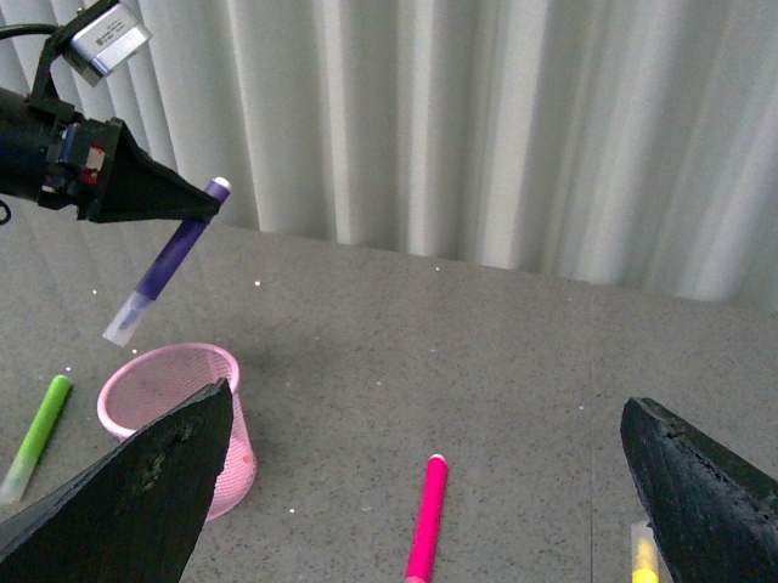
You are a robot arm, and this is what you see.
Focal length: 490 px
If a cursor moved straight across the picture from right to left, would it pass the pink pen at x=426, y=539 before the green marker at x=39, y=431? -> yes
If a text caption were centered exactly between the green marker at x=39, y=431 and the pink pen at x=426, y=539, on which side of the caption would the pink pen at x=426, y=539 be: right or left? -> right
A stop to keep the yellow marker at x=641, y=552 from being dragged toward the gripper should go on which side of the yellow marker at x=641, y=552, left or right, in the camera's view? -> left
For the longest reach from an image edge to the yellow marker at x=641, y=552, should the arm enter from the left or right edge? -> left
